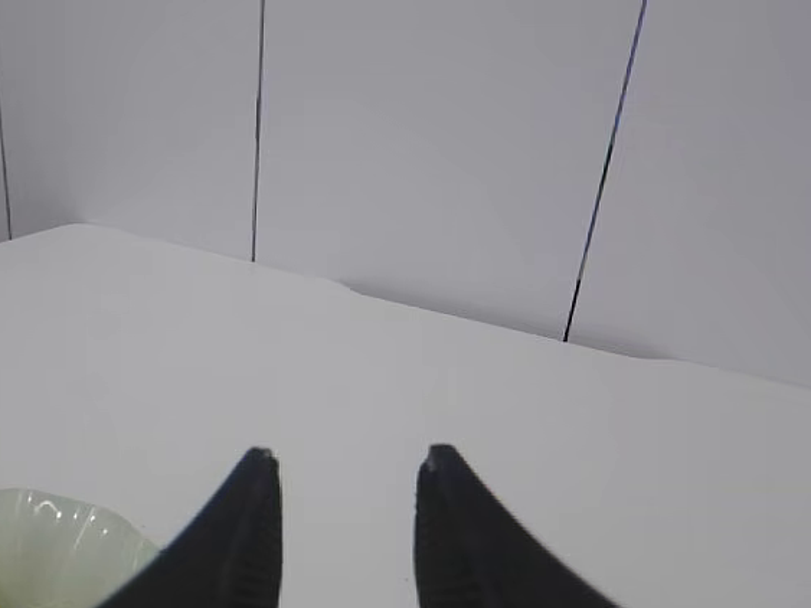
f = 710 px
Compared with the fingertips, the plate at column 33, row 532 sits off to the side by 157 millimeters left.
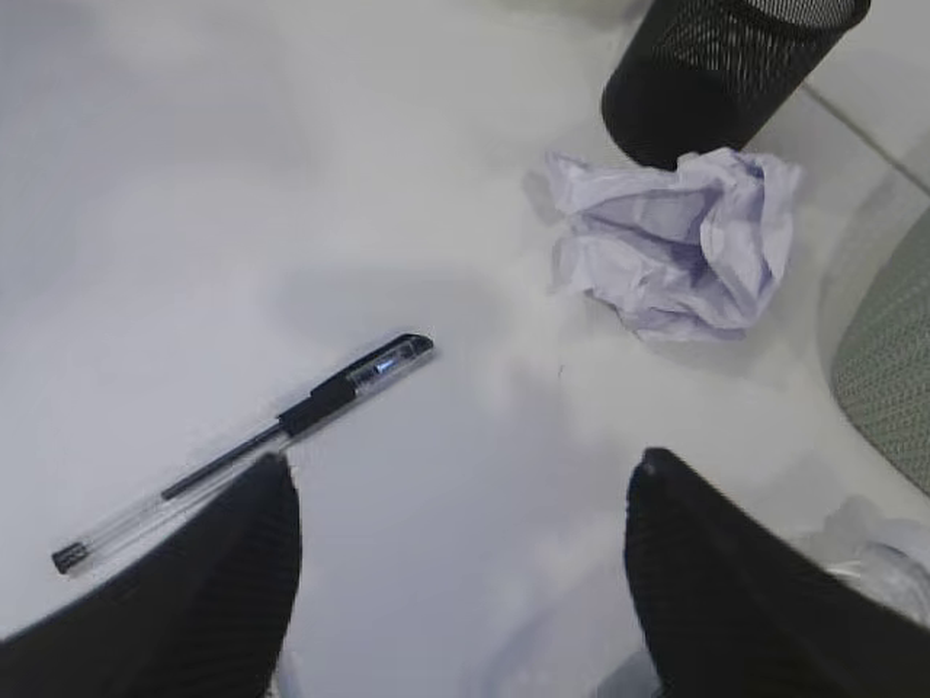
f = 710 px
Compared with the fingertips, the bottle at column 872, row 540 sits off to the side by 164 millimeters right.
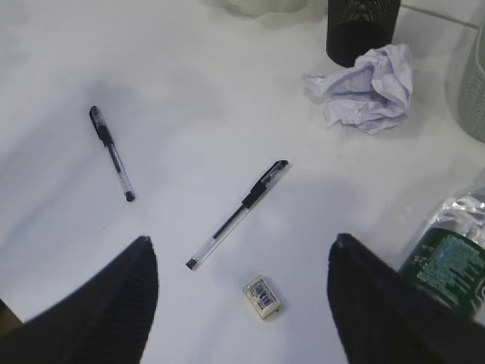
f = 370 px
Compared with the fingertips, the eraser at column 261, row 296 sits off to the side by 22 millimeters right.
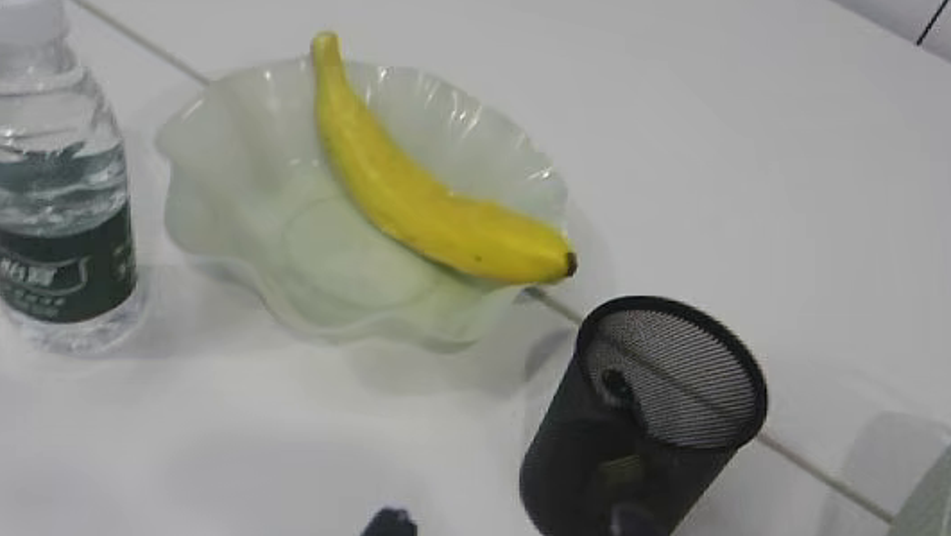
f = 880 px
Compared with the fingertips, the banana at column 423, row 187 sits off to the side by 39 millimeters left.
